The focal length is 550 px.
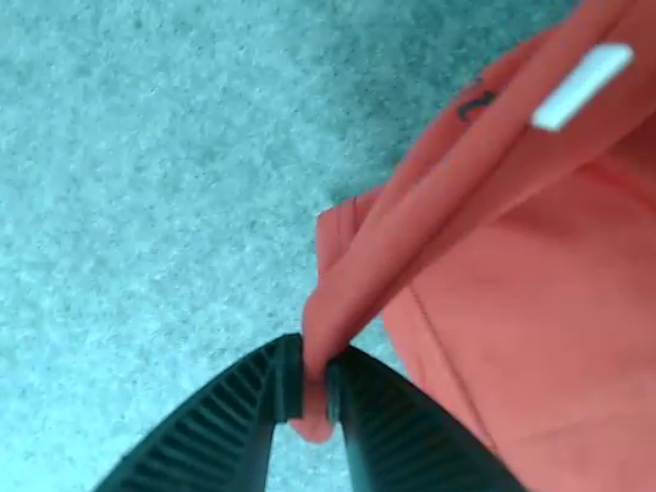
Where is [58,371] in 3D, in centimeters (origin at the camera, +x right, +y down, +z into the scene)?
(-14.5, 6.8, 30.1)

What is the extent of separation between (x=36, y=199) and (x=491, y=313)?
9.01 inches

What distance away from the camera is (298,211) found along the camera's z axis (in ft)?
0.77

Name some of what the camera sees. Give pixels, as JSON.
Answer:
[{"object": "small white tag", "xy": [583, 87]}]

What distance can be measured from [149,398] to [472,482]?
0.23 meters

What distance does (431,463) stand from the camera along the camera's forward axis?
0.09 metres

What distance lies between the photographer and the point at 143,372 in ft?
0.92

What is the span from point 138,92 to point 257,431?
195 millimetres

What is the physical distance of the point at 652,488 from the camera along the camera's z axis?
18.7 cm

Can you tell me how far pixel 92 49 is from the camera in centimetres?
25.5

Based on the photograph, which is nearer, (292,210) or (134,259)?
(292,210)

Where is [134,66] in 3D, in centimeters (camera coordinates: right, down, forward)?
(-8.5, -8.0, 24.9)

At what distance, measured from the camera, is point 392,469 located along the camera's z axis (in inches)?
3.51

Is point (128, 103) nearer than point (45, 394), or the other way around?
point (128, 103)

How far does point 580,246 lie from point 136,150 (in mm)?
193

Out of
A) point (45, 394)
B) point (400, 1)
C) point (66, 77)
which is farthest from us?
point (45, 394)

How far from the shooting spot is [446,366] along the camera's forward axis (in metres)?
0.21

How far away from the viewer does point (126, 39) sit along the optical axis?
24.8cm
